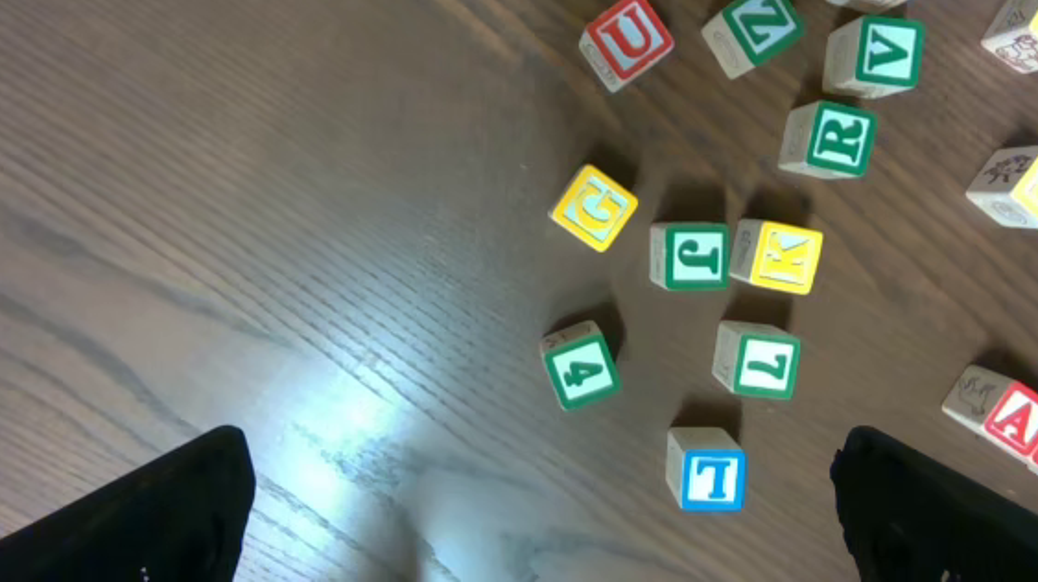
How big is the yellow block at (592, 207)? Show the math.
Actual span ≈ 3.1 cm
Edge pixels: (566, 188), (622, 228)
Apparent span = √((622 − 566)² + (228 − 188)²) = 69 px
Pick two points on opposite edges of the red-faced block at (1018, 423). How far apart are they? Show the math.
Actual span ≈ 2.9 cm
Edge pixels: (1003, 446), (1037, 396)
Apparent span = √((1037 − 1003)² + (446 − 396)²) = 60 px
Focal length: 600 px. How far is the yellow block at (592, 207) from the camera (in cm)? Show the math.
Distance from the camera = focal length × actual span ÷ apparent span = 600 × 3.1 ÷ 69 = 27.0 cm
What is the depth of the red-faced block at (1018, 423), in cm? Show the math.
Distance from the camera = focal length × actual span ÷ apparent span = 600 × 2.9 ÷ 60 = 29.0 cm
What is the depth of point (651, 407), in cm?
31.1
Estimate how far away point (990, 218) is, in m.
0.310
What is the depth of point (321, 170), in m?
0.293
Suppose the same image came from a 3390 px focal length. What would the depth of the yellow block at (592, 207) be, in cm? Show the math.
Distance from the camera = focal length × actual span ÷ apparent span = 3390 × 3.1 ÷ 69 = 152.3 cm
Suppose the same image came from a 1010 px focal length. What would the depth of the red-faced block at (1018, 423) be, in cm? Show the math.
Distance from the camera = focal length × actual span ÷ apparent span = 1010 × 2.9 ÷ 60 = 48.8 cm
